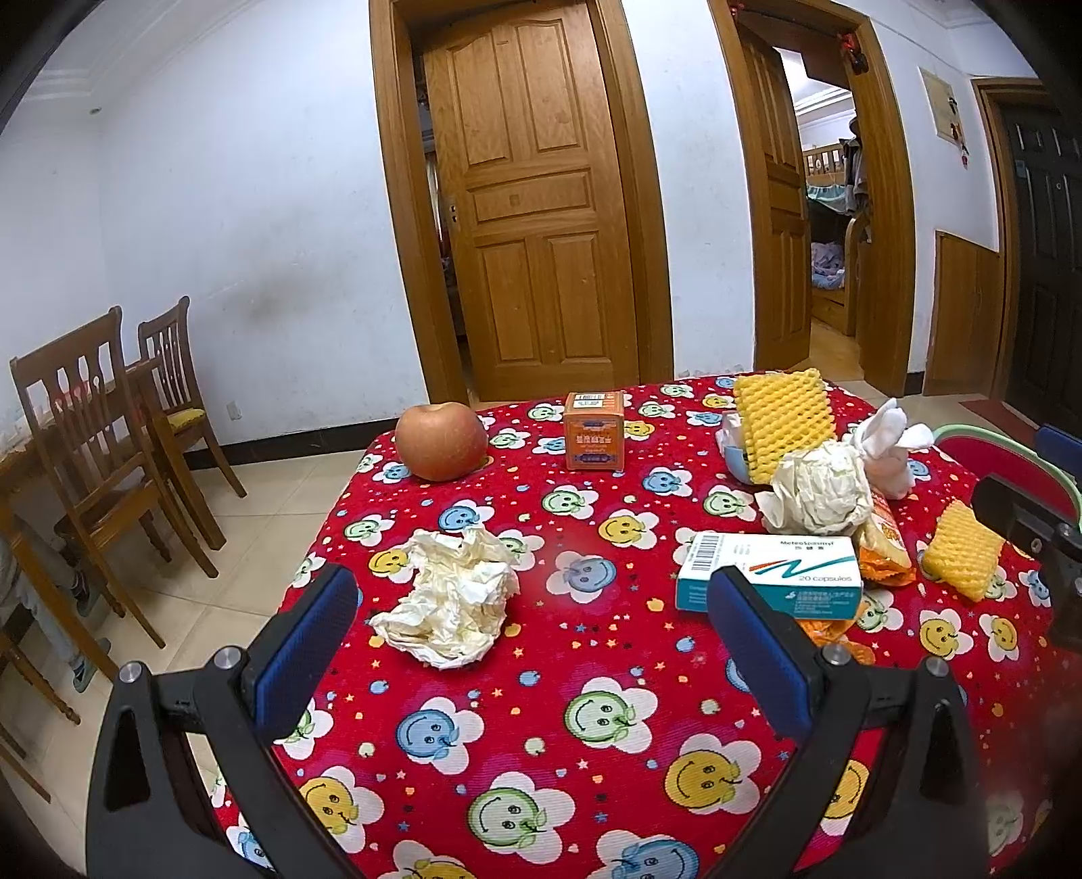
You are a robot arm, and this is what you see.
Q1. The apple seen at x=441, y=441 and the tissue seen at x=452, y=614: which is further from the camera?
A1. The apple is the farther one.

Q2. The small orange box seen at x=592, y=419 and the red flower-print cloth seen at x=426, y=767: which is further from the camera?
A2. The small orange box is the farther one.

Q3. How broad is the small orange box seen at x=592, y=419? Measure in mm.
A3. Roughly 43 millimeters.

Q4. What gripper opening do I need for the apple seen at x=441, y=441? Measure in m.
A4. It's about 0.076 meters across.

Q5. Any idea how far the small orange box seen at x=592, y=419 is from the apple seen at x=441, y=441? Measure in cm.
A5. I get 11.7 centimeters.

